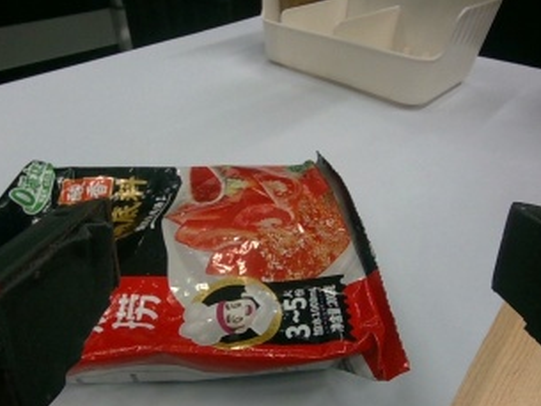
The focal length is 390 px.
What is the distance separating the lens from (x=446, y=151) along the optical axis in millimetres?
319

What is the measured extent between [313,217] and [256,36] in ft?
1.500

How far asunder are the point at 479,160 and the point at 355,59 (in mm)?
158

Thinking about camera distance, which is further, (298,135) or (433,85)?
(433,85)

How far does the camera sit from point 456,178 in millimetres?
290

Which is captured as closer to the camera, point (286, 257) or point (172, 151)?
point (286, 257)

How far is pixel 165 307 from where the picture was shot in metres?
0.160

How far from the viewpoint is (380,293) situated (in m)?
0.157

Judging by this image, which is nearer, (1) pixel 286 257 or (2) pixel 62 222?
(2) pixel 62 222

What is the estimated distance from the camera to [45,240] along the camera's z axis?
6.6 centimetres

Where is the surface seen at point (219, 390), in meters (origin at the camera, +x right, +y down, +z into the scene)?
(-0.022, 0.080, 0.163)

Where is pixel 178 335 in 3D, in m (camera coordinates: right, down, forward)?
(-0.036, 0.051, 0.148)

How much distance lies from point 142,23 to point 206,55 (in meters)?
2.114

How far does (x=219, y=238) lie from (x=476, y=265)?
5.87 inches

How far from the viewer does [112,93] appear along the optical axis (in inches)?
15.77

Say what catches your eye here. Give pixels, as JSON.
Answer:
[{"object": "bin", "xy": [389, 48]}]

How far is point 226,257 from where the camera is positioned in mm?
178

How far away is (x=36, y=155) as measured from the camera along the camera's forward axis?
0.304m
